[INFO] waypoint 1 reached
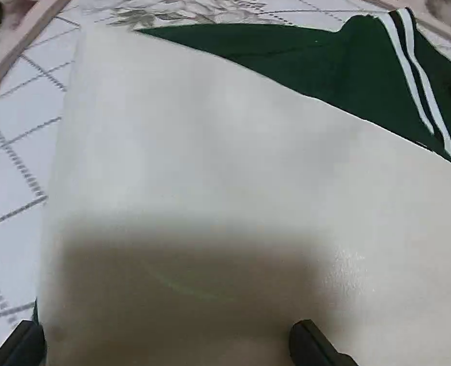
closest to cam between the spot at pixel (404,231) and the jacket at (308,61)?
the spot at pixel (404,231)
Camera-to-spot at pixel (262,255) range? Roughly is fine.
12 cm
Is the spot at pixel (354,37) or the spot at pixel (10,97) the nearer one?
the spot at pixel (10,97)
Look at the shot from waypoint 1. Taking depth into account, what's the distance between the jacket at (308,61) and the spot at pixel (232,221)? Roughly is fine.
13 cm
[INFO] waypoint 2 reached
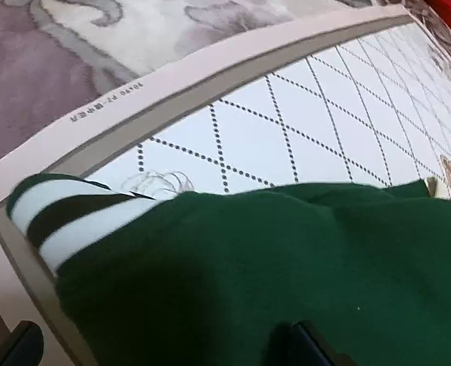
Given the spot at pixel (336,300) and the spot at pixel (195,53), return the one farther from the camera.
the spot at pixel (195,53)
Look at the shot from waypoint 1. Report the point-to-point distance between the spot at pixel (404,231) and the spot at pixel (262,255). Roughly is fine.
8 cm
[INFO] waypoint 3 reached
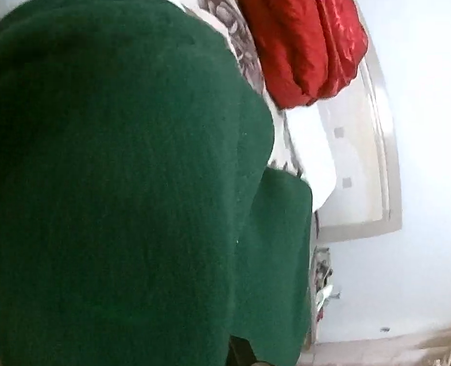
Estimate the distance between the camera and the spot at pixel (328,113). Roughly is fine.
133 cm
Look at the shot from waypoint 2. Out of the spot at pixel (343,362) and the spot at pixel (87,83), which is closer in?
the spot at pixel (343,362)
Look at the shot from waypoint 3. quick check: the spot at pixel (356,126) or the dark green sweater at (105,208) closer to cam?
the dark green sweater at (105,208)
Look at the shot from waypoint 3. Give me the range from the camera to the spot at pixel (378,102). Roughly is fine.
127 cm
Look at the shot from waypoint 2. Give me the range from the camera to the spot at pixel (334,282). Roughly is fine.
12 cm
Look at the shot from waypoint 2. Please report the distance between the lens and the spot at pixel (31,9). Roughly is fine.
25 cm
